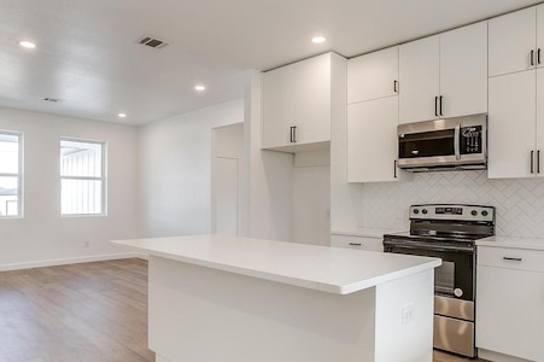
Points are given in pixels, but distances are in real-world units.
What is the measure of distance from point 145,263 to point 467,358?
5731 mm

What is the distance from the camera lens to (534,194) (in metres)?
3.22

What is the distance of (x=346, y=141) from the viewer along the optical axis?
162 inches

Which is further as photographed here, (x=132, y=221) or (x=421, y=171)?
(x=132, y=221)

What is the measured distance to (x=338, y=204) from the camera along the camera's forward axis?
4.00 meters

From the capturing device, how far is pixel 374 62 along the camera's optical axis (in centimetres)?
394

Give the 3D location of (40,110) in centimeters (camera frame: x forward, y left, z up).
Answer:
(660, 394, 119)

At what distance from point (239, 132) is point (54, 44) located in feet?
11.2

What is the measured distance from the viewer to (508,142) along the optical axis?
3130 mm

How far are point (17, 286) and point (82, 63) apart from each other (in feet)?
10.9

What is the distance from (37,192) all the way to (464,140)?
22.1 feet

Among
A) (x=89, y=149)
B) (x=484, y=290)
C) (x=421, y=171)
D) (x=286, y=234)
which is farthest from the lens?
(x=89, y=149)

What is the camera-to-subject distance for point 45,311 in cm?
414

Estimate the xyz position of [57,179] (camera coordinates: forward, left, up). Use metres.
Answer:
(6.98, 3.91, 0.03)

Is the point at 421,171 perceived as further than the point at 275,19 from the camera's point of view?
Yes

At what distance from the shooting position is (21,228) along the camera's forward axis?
21.6 ft

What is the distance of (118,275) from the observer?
20.1 feet

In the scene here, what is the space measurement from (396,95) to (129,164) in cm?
597

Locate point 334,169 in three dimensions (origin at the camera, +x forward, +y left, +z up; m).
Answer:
(3.97, -0.63, 0.11)

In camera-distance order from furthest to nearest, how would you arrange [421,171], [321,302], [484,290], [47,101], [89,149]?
[89,149] → [47,101] → [421,171] → [484,290] → [321,302]

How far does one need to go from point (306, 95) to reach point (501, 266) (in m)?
2.33

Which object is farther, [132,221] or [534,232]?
[132,221]

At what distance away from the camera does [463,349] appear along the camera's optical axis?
3052mm
